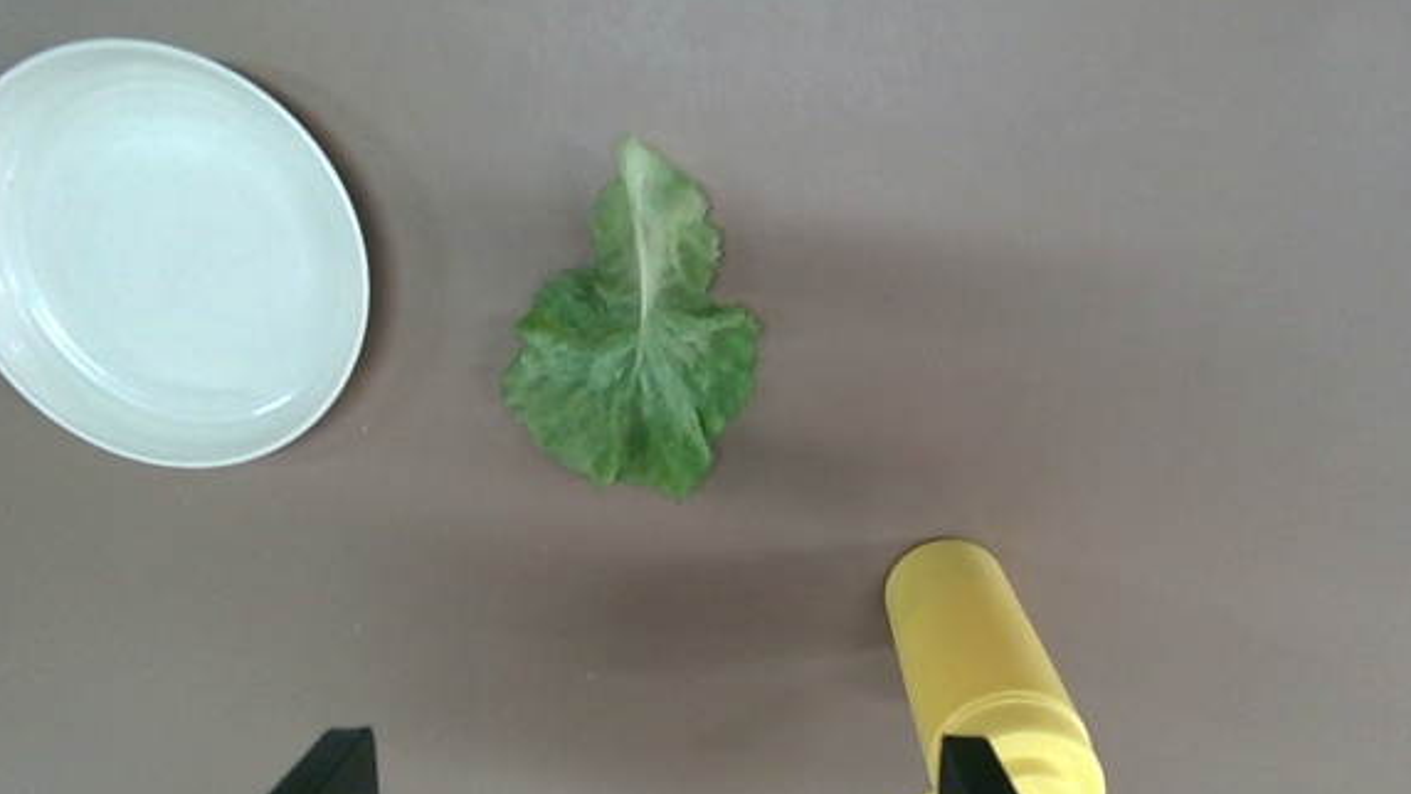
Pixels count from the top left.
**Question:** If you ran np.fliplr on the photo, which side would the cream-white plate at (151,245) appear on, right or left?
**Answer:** Right.

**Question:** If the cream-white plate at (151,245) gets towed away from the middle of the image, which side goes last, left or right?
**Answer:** Right.

